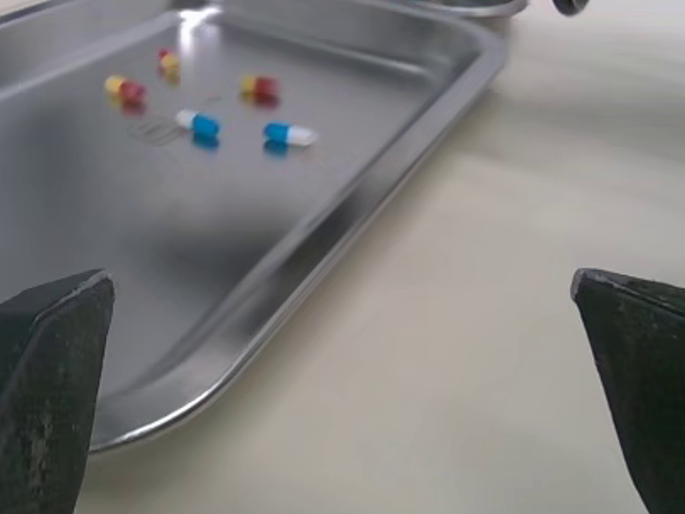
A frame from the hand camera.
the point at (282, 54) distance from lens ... 344mm
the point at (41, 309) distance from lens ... 75mm
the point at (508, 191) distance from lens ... 252mm
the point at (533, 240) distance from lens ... 228mm
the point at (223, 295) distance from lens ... 188mm
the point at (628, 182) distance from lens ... 267mm
